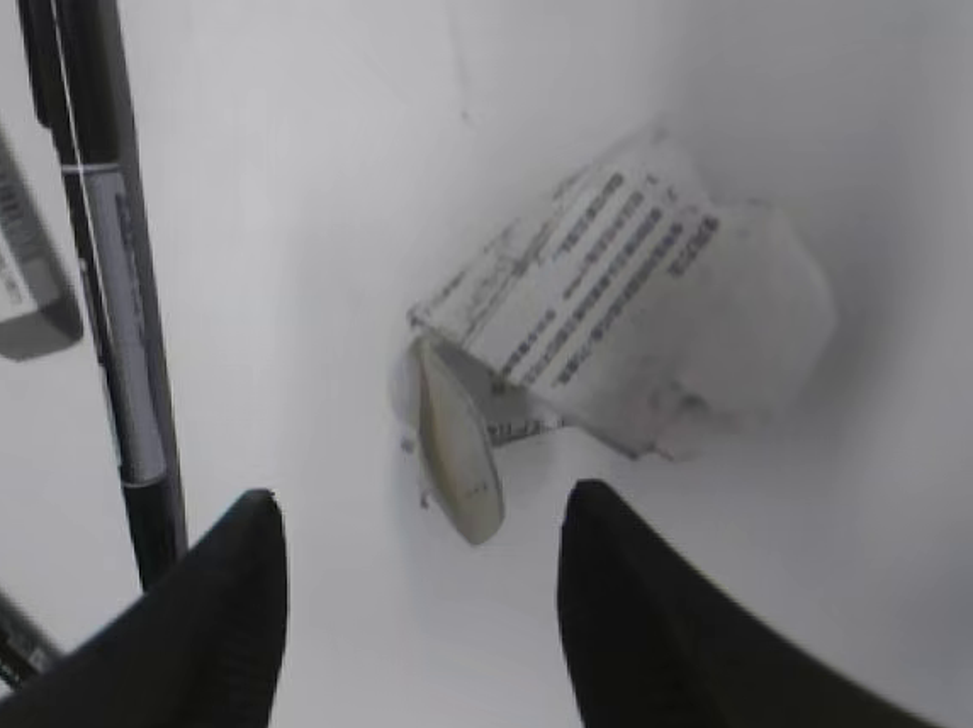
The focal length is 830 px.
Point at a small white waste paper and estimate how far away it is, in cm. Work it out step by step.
Pixel: (646, 314)
Edge pixels: (421, 466), (785, 218)
Size in pixels = √((785 − 421)² + (466 − 218)²) = 440 px
Actual size ≈ 8.0 cm
Depth = focal length × actual size / size in pixels = 830 × 8.0 / 440 = 15.1 cm
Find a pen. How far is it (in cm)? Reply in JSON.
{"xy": [73, 34], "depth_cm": 13.9}
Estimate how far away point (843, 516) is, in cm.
17.2
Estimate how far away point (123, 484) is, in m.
0.169
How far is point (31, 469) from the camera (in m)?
0.177
